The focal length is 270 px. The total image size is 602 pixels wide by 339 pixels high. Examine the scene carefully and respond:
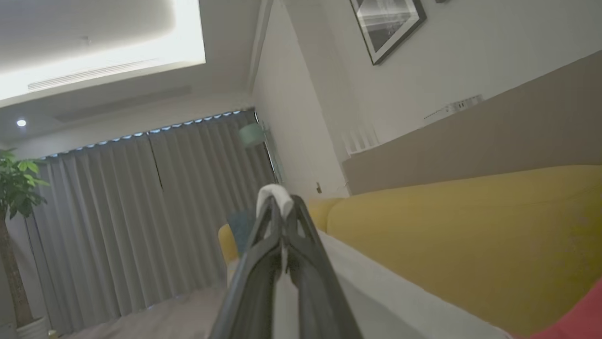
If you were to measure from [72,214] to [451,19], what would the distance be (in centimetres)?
392.7

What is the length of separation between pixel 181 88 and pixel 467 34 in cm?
297.7

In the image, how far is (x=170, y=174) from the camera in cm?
329.2

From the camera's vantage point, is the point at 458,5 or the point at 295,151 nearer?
the point at 458,5

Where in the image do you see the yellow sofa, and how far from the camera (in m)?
[481,234], 0.597 m

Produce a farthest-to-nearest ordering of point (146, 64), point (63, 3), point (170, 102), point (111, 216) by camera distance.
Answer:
point (170, 102), point (111, 216), point (146, 64), point (63, 3)

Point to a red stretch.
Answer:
(591,312)

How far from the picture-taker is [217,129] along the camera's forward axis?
11.666ft

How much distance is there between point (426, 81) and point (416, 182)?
1.681 feet

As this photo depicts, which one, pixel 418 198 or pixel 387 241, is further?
pixel 387 241

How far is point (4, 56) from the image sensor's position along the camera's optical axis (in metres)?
1.773

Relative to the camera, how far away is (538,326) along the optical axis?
1.650ft

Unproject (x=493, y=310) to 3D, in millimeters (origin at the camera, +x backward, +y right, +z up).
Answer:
(-594, 426, -312)

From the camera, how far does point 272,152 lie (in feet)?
11.396

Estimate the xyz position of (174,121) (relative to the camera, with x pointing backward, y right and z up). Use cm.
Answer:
(-338.9, -163.9, 61.9)

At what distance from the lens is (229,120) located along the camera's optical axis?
362.1cm

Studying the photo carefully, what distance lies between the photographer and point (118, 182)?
3.115m

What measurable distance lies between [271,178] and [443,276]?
2989 mm

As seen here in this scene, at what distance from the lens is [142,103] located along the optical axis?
3.193m
